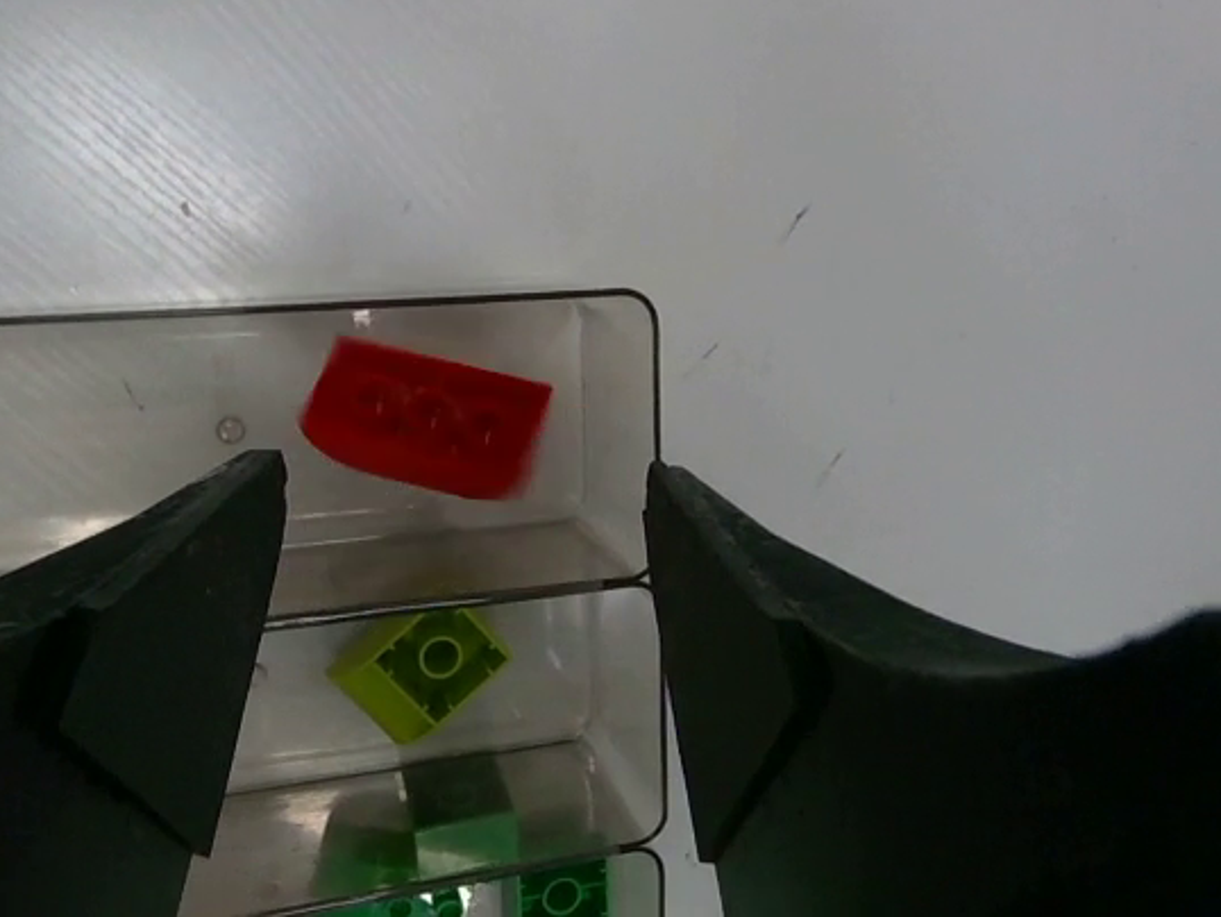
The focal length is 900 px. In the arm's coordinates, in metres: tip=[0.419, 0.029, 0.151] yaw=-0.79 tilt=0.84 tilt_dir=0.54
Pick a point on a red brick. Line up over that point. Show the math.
Red brick: pixel (430, 421)
Going straight down, the gripper lands at: (379, 414)
Offset right in the image ≈ 0.014 m
Offset up in the image ≈ -0.001 m
Image right, in the arm's axes = (cos(yaw), sin(yaw)) = (cos(-0.79), sin(-0.79)) = (0.704, -0.710)
Image up, in the arm's axes = (-sin(yaw), cos(yaw)) = (0.710, 0.704)
Move = offset right · image right + offset up · image up = 0.014 · (0.704, -0.710) + (-0.001) · (0.710, 0.704) = (0.009, -0.011) m
New position = tip + move = (0.419, 0.029) + (0.009, -0.011) = (0.428, 0.018) m
Length of the move = √(0.009² + (-0.011)²) = 0.014 m
Lined up before the move (within 0.02 m)? 0.014 < 0.02, so yes
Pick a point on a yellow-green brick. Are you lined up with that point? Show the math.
Yellow-green brick: pixel (425, 661)
Going straight down, the gripper lands at: (379, 414)
Offset right in the image ≈ 0.015 m
Offset up in the image ≈ -0.077 m
Image right, in the arm's axes = (cos(yaw), sin(yaw)) = (cos(-0.79), sin(-0.79)) = (0.704, -0.710)
Image up, in the arm's axes = (-sin(yaw), cos(yaw)) = (0.710, 0.704)
Move = offset right · image right + offset up · image up = 0.015 · (0.704, -0.710) + (-0.077) · (0.710, 0.704) = (-0.044, -0.065) m
New position = tip + move = (0.419, 0.029) + (-0.044, -0.065) = (0.375, -0.036) m
Length of the move = √((-0.044)² + (-0.065)²) = 0.078 m
Lined up (within 0.02 m)? 0.078 ≥ 0.02, so no
